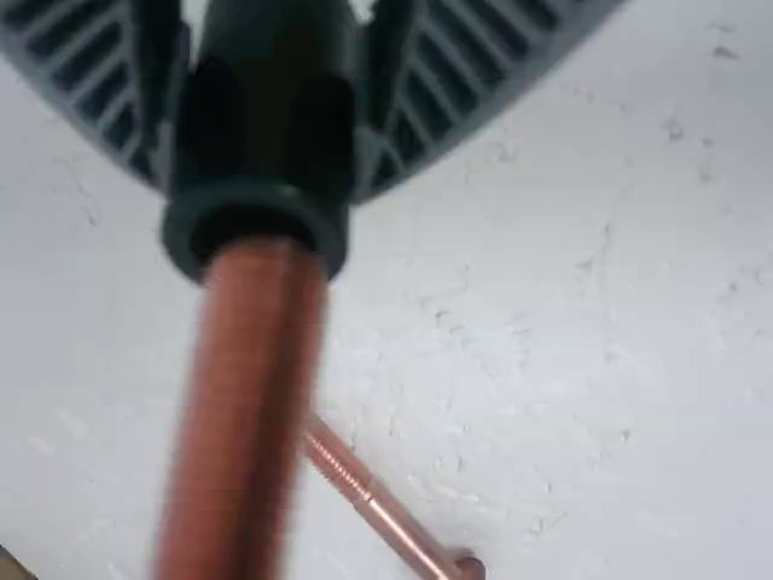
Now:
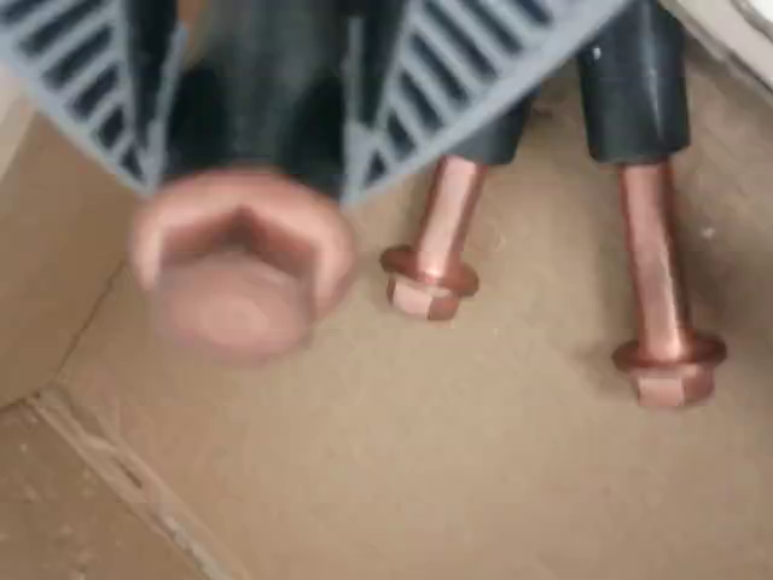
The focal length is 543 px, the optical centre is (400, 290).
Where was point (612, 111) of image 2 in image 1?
out of view
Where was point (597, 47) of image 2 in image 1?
out of view
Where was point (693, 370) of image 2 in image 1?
out of view
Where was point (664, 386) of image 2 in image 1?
out of view
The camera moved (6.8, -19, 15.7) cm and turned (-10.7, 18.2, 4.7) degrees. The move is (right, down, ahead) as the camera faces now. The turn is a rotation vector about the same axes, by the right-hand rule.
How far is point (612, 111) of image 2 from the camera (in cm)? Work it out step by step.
In image 1: out of view, so can't triangulate
Estimated depth ≈ 11.9 cm
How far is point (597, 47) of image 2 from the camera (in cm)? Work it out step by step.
In image 1: out of view, so can't triangulate
Estimated depth ≈ 11.6 cm
